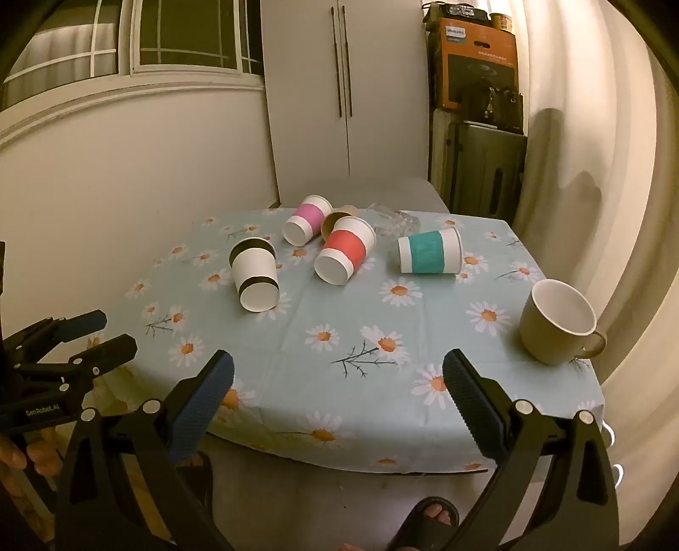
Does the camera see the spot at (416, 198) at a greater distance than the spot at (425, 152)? no
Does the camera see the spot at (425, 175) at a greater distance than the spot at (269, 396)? yes
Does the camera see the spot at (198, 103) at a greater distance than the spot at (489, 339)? yes
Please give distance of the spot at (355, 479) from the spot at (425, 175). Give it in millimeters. 1591 mm
